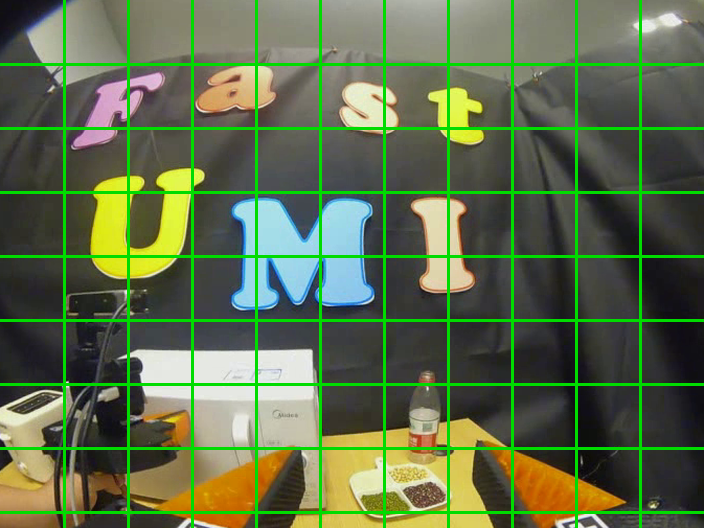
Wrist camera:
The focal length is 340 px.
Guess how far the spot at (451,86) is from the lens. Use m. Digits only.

0.993

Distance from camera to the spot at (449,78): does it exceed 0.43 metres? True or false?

True.

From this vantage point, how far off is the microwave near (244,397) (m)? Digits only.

0.388

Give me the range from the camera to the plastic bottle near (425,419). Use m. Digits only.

0.556

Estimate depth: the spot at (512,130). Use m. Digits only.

0.988

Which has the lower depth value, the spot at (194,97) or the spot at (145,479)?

spot at (145,479)

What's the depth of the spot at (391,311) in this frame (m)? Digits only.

0.810

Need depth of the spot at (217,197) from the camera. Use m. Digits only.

0.768

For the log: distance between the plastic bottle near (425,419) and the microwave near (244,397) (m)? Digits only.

0.355

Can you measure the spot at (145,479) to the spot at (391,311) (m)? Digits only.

0.677

